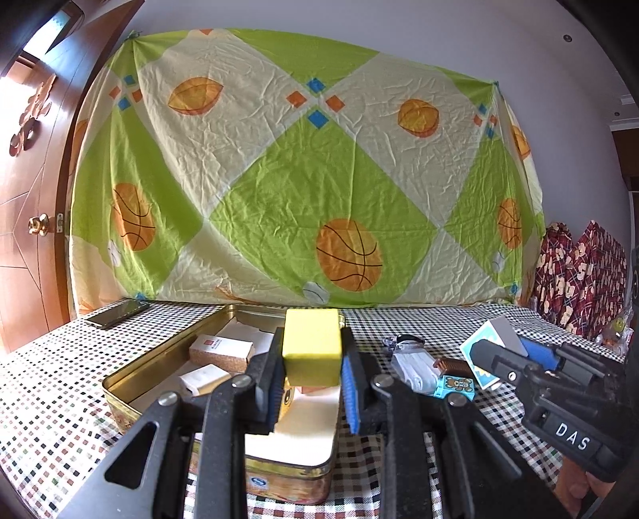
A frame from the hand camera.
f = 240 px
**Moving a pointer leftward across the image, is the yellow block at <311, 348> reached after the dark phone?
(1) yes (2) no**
(2)

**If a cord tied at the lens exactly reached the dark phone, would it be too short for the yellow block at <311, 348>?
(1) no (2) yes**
(1)

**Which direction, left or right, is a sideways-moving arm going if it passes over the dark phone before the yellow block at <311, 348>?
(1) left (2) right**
(2)

